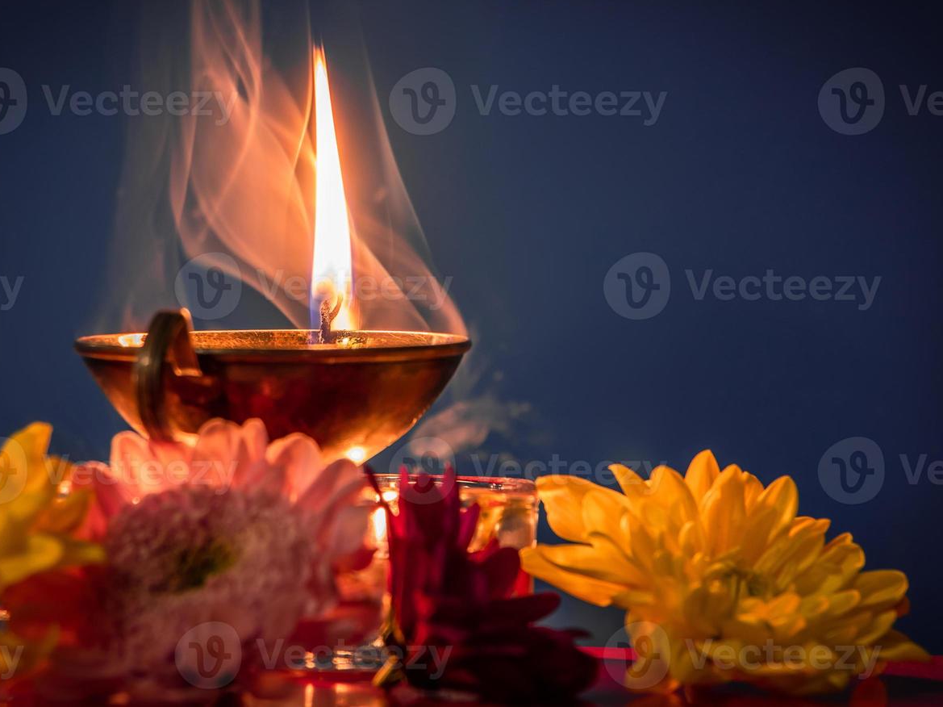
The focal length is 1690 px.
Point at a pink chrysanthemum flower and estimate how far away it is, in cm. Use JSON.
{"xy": [205, 555], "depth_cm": 29.2}
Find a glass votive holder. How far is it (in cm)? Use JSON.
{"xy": [373, 580], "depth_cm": 30.6}
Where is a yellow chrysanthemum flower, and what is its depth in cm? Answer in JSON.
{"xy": [724, 579], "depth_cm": 30.4}
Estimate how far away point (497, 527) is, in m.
0.34
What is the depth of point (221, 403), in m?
0.31
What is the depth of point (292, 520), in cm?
29.2
